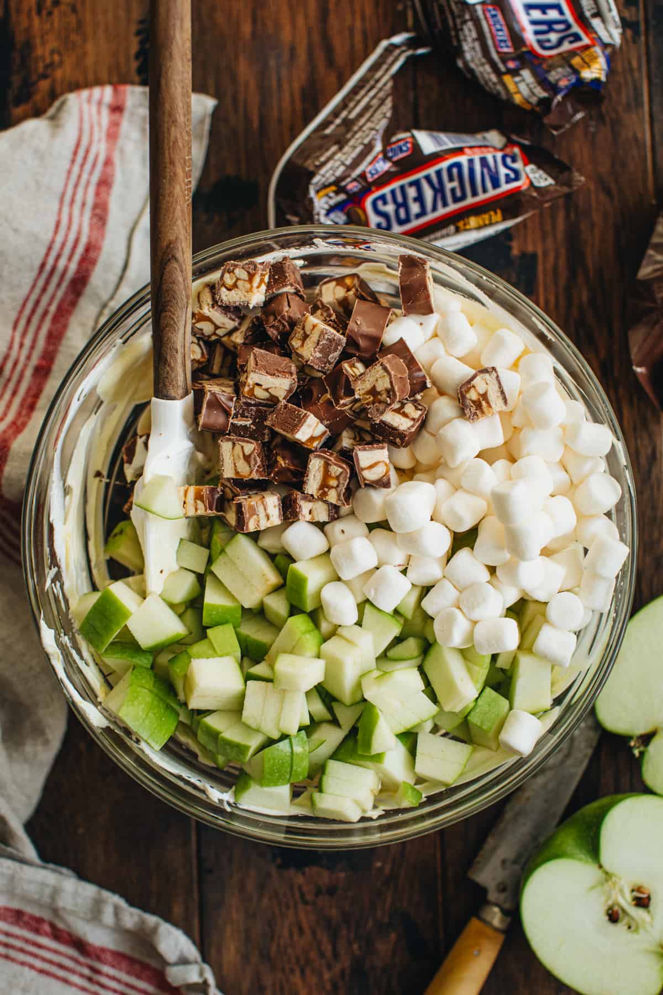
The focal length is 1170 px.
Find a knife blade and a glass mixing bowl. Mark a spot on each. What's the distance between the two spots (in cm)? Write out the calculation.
Knife blade: pixel (532, 817), depth ≈ 45.3 cm
Glass mixing bowl: pixel (88, 509), depth ≈ 44.0 cm
Gap in the image plane ≈ 20.6 cm
Depth gap = 45.3 − 44.0 = 1.3 cm
Distance = √(gap in the image plane² + depth gap²) = √(20.6² + 1.3²) = 20.6 cm
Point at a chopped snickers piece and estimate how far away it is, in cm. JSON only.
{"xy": [383, 385], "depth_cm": 38.1}
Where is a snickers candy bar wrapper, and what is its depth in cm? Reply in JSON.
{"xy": [409, 167], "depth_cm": 45.6}
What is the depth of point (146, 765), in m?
0.419
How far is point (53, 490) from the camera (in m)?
0.421
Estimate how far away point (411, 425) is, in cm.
39.2
